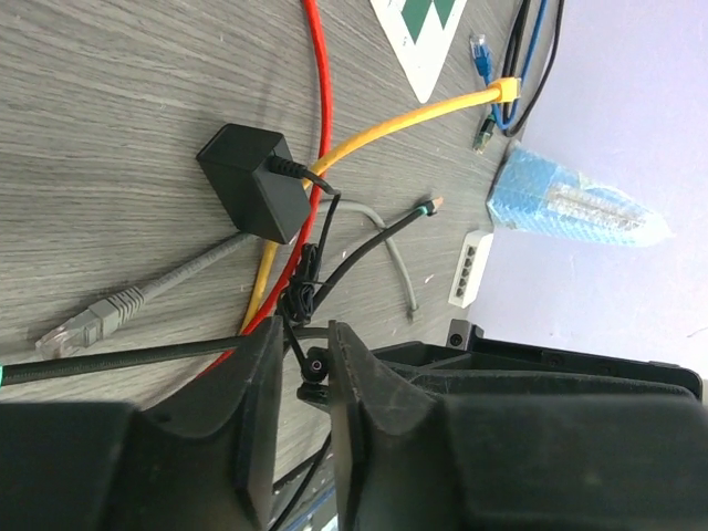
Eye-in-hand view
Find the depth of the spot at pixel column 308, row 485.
About 0.421 m.
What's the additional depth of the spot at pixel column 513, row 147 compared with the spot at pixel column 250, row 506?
About 0.642 m.
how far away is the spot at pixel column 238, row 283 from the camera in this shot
About 0.261 m.
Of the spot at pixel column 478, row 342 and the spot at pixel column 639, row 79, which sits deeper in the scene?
The spot at pixel column 639, row 79.
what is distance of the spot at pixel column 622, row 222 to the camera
About 0.667 m.
